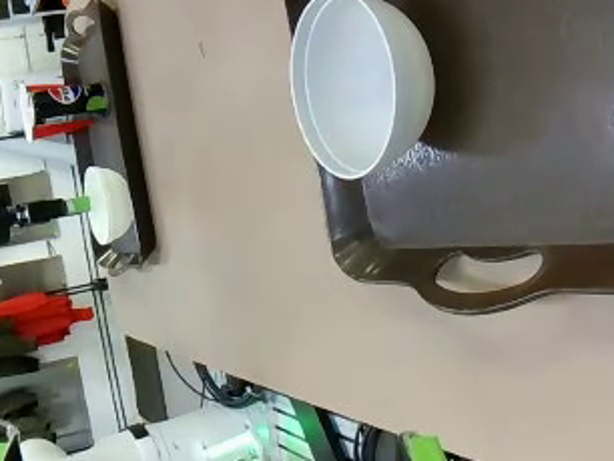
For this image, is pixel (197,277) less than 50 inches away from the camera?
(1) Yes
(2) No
(1)
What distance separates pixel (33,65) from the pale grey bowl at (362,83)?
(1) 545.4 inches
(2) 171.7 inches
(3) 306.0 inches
(2)
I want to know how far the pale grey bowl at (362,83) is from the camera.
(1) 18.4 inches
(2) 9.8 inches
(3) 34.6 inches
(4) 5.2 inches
(1)
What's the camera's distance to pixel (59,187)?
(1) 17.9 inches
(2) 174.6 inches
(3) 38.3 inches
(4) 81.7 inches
(2)
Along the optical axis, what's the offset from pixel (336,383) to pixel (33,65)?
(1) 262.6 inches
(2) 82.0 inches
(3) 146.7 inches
(3)
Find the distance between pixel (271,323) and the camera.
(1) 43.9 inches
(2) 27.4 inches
(2)
